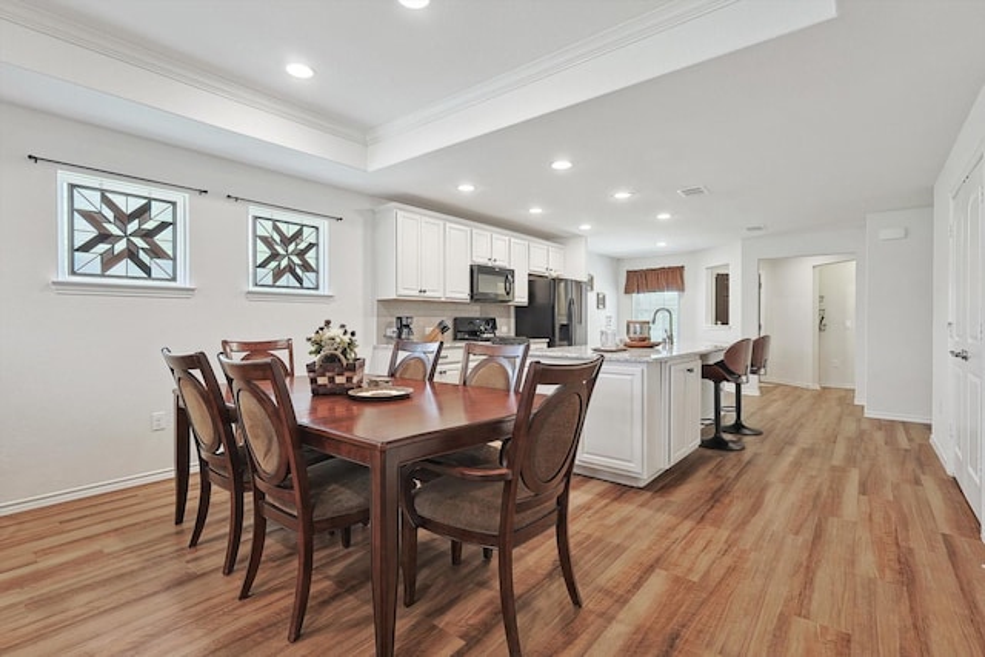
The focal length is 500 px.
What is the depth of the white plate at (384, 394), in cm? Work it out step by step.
Edge pixels: (347, 393), (412, 393)
Physical size: about 28.9 cm
Size in pixels = 412 - 347 = 65 px
Depth = focal length * physical size / size in pixels = 500 * 28.9 / 65 = 222.3 cm
